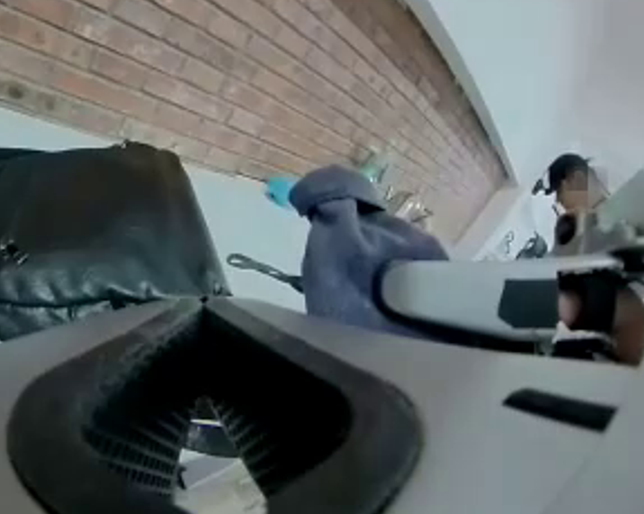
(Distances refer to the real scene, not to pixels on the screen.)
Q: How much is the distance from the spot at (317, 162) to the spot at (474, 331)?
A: 40.3 inches
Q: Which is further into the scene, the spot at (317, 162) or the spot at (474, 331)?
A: The spot at (317, 162)
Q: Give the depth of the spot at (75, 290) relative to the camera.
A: 9.3 inches
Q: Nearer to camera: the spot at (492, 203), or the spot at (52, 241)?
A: The spot at (52, 241)
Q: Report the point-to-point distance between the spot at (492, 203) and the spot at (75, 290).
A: 140.6 inches
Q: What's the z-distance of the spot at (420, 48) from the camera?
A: 42.0 inches
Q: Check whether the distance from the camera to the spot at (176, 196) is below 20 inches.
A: Yep
